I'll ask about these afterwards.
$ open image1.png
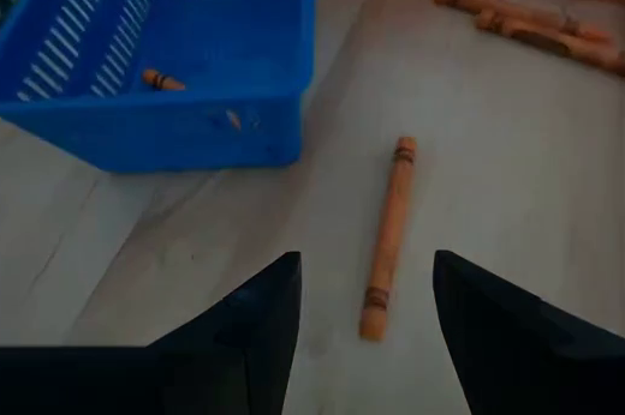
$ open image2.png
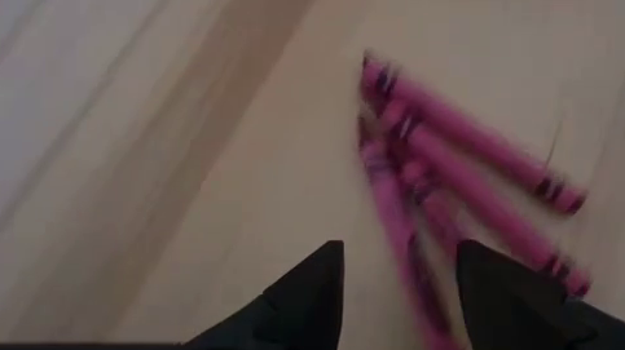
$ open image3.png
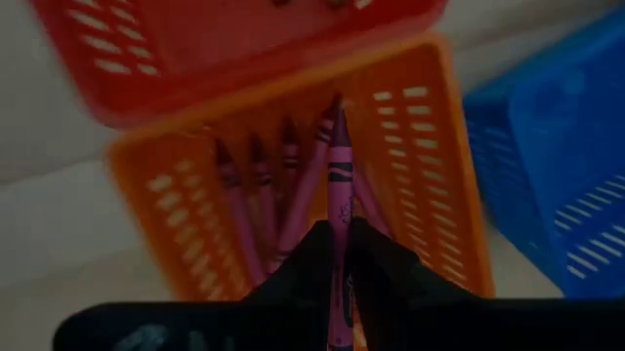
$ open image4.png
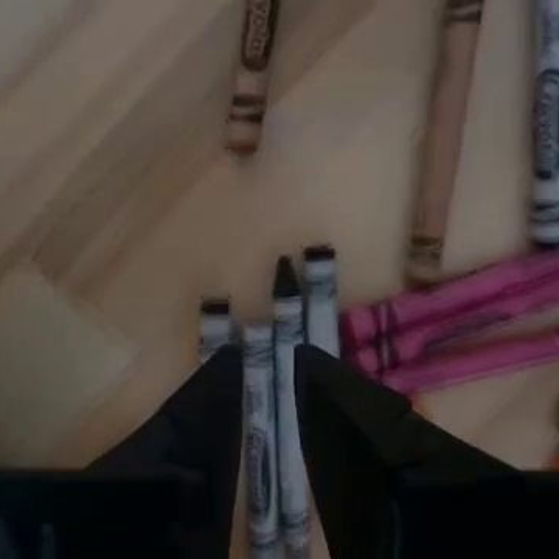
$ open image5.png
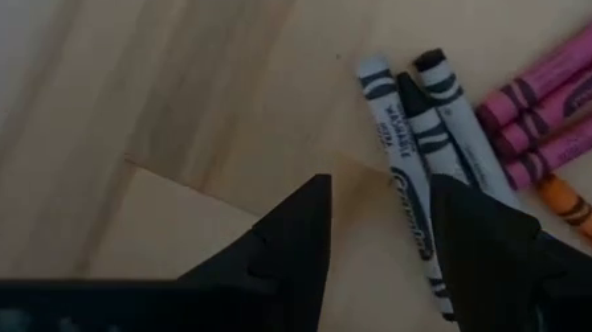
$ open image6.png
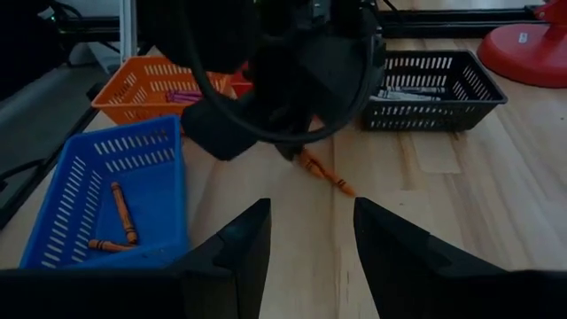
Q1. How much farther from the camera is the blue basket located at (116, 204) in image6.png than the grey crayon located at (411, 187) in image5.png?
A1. 17.3 centimetres.

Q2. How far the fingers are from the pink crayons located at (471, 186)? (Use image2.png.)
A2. Around 3.4 centimetres.

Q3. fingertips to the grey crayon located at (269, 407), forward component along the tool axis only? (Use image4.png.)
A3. Around 2.5 centimetres.

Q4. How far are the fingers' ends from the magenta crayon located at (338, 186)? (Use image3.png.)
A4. Around 2.2 centimetres.

